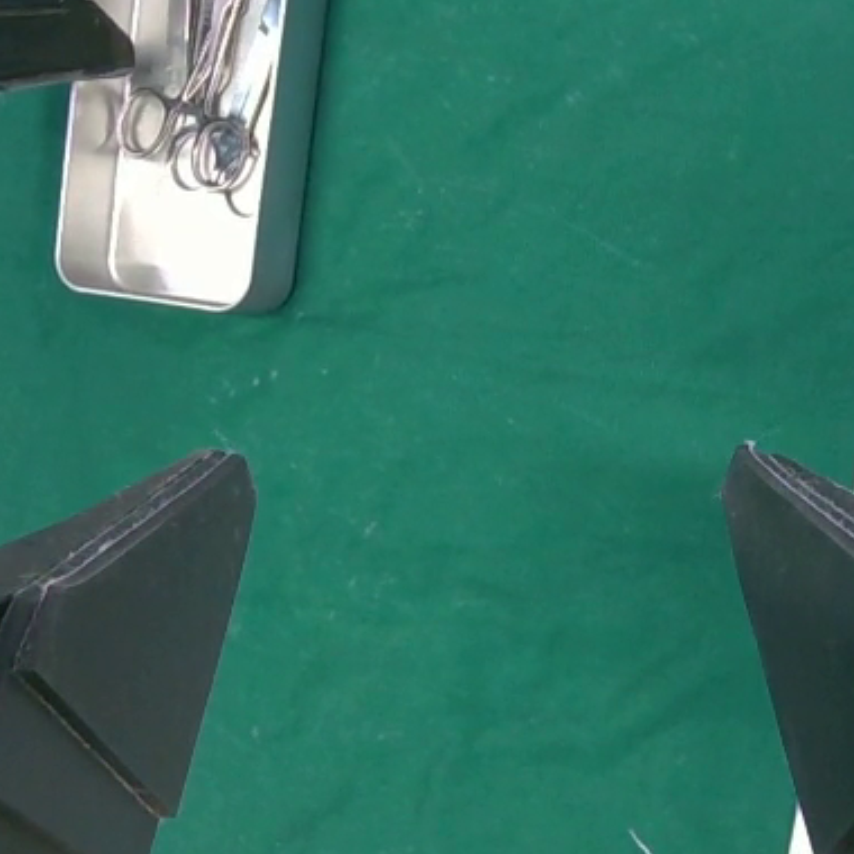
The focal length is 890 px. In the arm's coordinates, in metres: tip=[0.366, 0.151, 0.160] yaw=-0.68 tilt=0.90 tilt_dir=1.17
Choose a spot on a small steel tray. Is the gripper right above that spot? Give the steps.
Small steel tray: pixel (144, 239)
Going straight down, the gripper lands at: (627, 397)
Offset right in the picture ≈ -0.194 m
Offset up in the picture ≈ 0.058 m
Picture right, in the arm's axes = (cos(yaw), sin(yaw)) = (cos(-0.68), sin(-0.68)) = (0.778, -0.629)
Picture up, in the arm's axes = (-sin(yaw), cos(yaw)) = (0.629, 0.778)
Move = offset right × picture right + offset up × picture up = -0.194 × (0.778, -0.629) + 0.058 × (0.629, 0.778) = (-0.114, 0.167) m
Target = tip + move = (0.366, 0.151) + (-0.114, 0.167) = (0.252, 0.318) m
Distance to move = √((-0.114)² + 0.167²) = 0.202 m
Lined up (within 0.02 m)? 0.202 ≥ 0.02, so no
